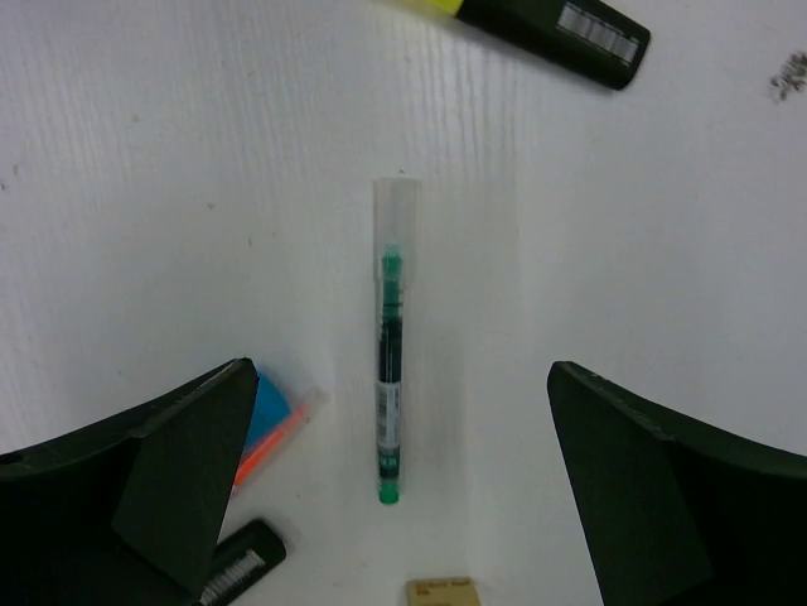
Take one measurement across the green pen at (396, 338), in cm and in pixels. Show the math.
True span ≈ 14.0 cm
Opposite edges: (396, 178), (396, 501)
Span in pixels = 501 − 178 = 323 px
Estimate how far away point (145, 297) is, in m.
0.194
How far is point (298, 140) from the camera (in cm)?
18.7
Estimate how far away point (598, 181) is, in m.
0.205
